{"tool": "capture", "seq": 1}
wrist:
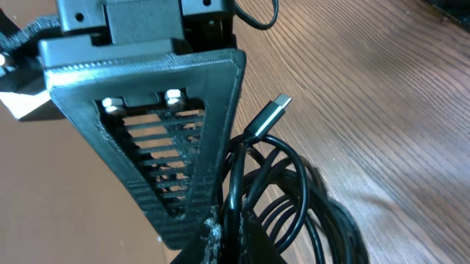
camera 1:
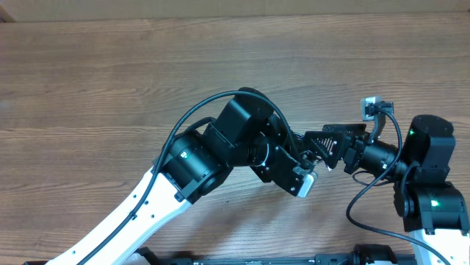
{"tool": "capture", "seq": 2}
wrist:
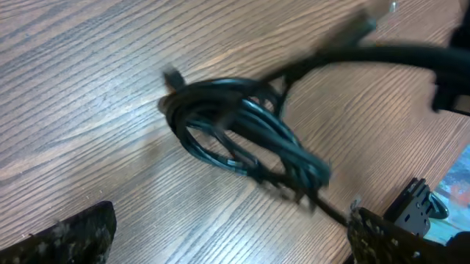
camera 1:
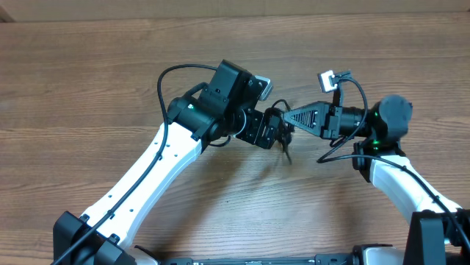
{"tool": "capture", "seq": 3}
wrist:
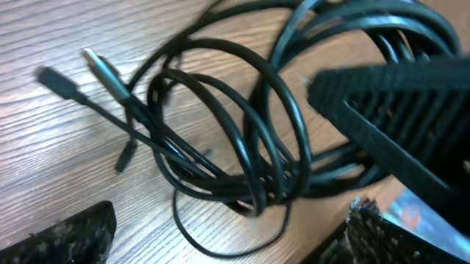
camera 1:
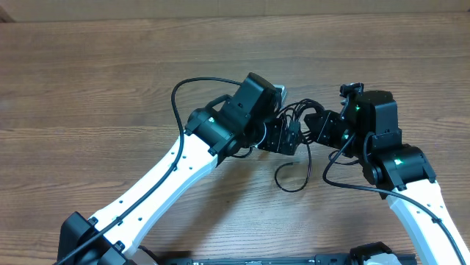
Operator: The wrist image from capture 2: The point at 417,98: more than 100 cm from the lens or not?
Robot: no
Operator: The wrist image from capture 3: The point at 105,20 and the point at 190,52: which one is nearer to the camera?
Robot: the point at 105,20
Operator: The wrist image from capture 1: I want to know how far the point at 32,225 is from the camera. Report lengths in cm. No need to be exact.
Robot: 50 cm
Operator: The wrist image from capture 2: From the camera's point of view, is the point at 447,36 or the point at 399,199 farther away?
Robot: the point at 447,36
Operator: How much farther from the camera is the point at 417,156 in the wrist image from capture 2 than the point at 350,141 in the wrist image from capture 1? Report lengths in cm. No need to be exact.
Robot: 10 cm
